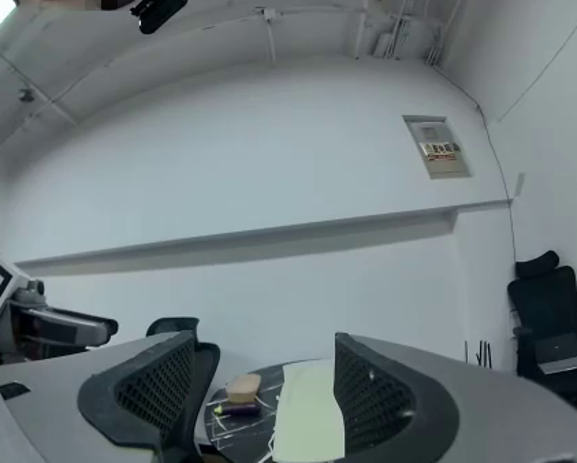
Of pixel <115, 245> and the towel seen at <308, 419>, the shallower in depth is the towel seen at <308, 419>.
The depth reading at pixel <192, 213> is 1.22 m.
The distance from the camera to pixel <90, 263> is 1.25 m.
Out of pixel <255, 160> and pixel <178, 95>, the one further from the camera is pixel <178, 95>.
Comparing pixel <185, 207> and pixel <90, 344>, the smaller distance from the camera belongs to pixel <90, 344>.
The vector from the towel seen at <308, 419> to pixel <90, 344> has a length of 0.64 m.
